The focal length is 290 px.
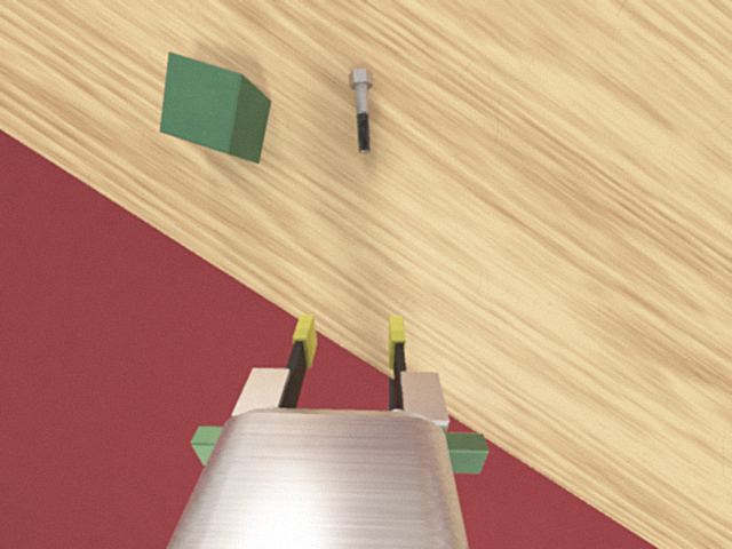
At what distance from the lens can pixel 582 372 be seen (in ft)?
1.003

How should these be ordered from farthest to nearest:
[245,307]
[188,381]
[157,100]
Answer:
[188,381], [245,307], [157,100]

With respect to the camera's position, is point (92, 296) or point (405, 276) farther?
point (92, 296)

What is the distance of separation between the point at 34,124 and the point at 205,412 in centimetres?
114.6

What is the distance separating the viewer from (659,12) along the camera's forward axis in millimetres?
233

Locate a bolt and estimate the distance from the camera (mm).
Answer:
(361, 87), 249 mm

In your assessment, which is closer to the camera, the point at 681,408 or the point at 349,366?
the point at 681,408

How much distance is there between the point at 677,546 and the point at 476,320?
381 millimetres

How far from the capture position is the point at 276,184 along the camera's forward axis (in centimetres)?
28.8

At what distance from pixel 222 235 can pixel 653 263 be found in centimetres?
43.1

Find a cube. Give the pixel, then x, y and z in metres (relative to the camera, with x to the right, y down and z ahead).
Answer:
[214, 108], at (-0.117, -0.128, 0.221)

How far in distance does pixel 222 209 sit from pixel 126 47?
0.553 ft

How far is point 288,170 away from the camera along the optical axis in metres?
0.284

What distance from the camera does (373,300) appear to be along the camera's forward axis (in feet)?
1.006

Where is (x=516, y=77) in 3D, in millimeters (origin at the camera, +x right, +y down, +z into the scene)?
(132, -173, 251)

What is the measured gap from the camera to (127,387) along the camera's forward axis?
3.772 feet

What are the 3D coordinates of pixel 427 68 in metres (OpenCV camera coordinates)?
(0.054, -0.183, 0.255)

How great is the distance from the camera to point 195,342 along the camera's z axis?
1.079m

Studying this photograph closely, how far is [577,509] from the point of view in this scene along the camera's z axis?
1.106 meters
